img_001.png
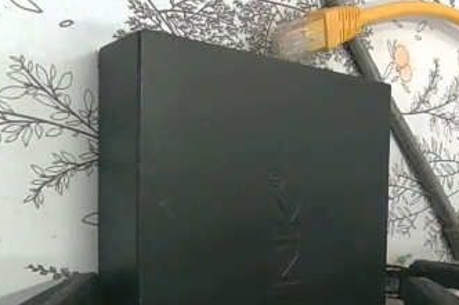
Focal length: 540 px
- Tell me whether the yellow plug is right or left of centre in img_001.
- right
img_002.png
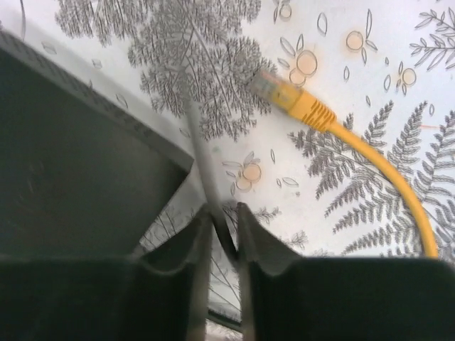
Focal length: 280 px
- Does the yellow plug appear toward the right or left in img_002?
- right
